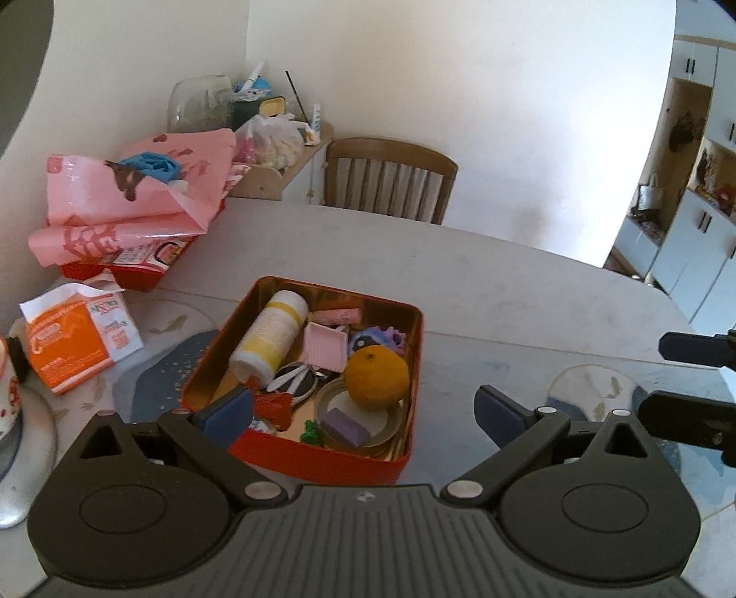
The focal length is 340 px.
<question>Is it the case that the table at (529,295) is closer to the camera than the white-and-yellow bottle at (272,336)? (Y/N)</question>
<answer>N.</answer>
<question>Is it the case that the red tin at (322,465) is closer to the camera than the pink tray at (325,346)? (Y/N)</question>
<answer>Y.</answer>
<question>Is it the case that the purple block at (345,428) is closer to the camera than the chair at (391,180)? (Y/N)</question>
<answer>Y.</answer>
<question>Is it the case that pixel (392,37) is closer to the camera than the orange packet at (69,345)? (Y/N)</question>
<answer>N.</answer>
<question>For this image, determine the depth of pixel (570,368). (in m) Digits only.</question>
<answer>0.398</answer>
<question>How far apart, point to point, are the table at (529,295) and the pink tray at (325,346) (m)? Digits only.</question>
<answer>0.364</answer>
